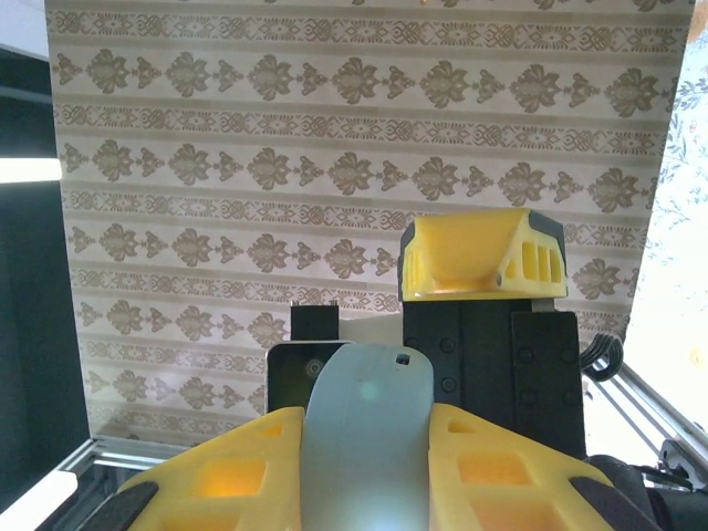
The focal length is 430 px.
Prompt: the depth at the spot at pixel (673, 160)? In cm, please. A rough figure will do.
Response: 54 cm

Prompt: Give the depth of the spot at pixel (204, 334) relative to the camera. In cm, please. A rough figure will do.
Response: 80 cm

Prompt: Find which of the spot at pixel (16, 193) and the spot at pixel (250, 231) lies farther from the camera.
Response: The spot at pixel (16, 193)

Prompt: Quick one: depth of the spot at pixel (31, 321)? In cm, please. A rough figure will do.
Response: 222 cm

